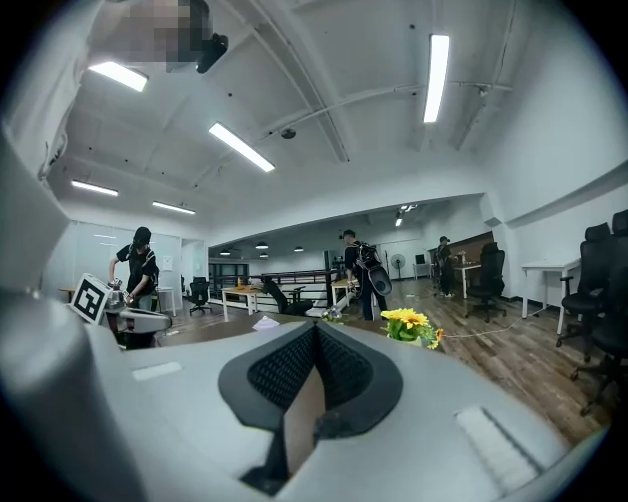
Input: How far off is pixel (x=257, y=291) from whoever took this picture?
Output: Roughly 259.7 centimetres.
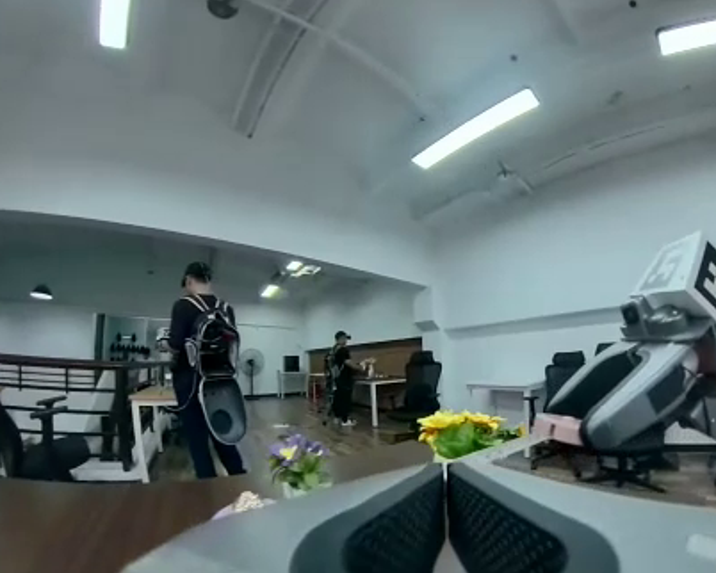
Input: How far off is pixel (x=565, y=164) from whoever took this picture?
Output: Roughly 221.7 centimetres.
